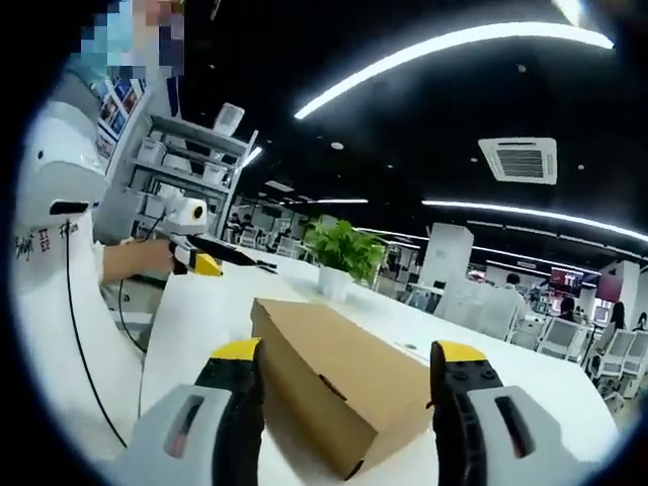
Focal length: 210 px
Determine whether the spot at pixel (325, 117) is located at a distance greater than 2 m from the camera. Return a boolean.
True
Range to the spot at pixel (211, 263) (m)?
0.27 m.
Tell me the distance from the viewpoint to the spot at pixel (452, 288). Measure in m.
1.14 m.
please estimate depth for the spot at pixel (281, 203)
Measure in m.
5.69 m.
What distance separates the spot at pixel (394, 249) from the camera (m)?
5.25 m.
Which of the two, the spot at pixel (376, 131) or the spot at pixel (349, 105), is further from the camera?
The spot at pixel (376, 131).
Estimate, in the real 3D scene, the distance from the spot at pixel (349, 105) to the spot at pixel (325, 117). Measure in m.
0.51 m.
